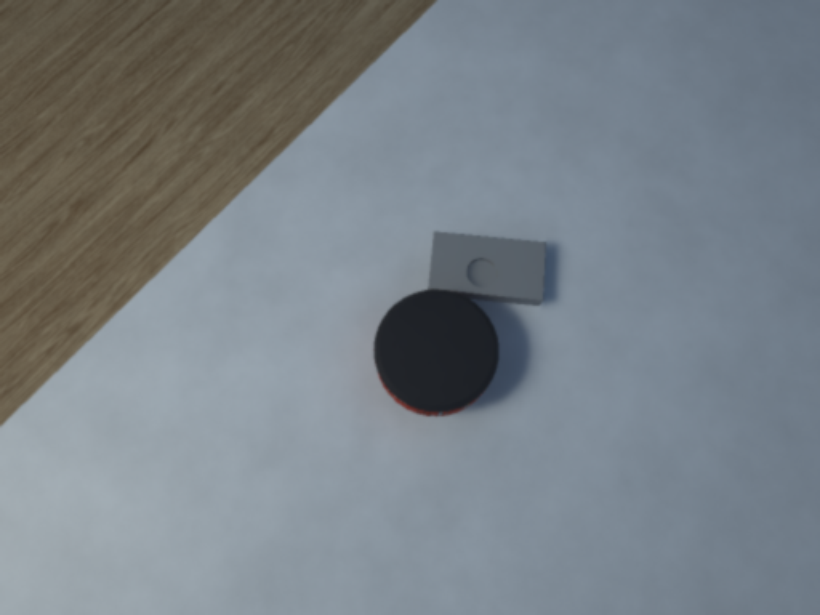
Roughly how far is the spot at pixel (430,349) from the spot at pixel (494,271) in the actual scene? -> 3.3 inches.
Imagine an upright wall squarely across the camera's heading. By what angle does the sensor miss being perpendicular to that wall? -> 16 degrees.
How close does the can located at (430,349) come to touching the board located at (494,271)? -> 0.2 inches.
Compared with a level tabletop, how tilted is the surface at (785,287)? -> 0 degrees.
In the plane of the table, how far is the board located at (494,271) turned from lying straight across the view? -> 6 degrees.
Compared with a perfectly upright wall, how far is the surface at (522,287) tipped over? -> 90 degrees.
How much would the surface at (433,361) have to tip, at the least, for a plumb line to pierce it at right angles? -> 0 degrees.
